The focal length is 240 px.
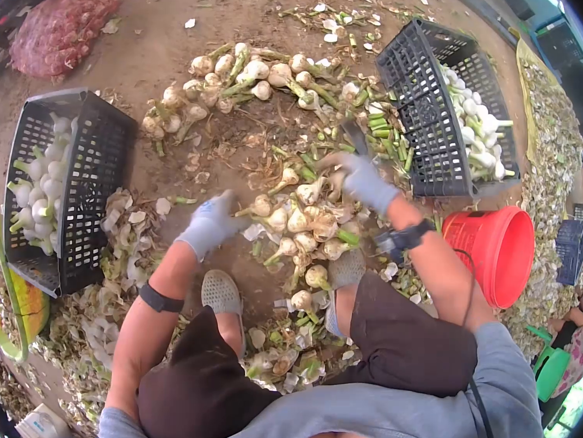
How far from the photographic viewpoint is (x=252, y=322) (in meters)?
0.576

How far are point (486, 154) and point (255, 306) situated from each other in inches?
28.77

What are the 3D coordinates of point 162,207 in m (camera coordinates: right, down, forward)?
(-0.311, -0.028, 0.522)

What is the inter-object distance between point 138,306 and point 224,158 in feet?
1.279

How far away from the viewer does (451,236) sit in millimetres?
588

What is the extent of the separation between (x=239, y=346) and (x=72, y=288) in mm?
415

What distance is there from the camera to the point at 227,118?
540 millimetres

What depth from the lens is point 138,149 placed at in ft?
1.683

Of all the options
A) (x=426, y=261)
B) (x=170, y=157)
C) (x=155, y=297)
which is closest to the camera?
(x=155, y=297)

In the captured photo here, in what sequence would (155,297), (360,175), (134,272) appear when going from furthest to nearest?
(134,272), (360,175), (155,297)

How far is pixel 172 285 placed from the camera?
29.5cm

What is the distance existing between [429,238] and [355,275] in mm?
261

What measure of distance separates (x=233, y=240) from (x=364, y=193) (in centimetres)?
32.5

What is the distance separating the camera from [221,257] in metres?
0.561

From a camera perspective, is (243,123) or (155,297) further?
(243,123)

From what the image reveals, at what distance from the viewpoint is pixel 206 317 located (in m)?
0.365

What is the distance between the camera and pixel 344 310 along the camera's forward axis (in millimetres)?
539

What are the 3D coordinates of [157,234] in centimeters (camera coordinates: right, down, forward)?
(-33.0, 4.0, 52.8)

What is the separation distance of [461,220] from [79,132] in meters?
0.968

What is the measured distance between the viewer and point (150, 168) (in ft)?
1.731

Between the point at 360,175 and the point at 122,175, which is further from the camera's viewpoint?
the point at 122,175

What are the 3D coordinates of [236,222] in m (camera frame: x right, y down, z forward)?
(-0.088, 0.006, 0.380)
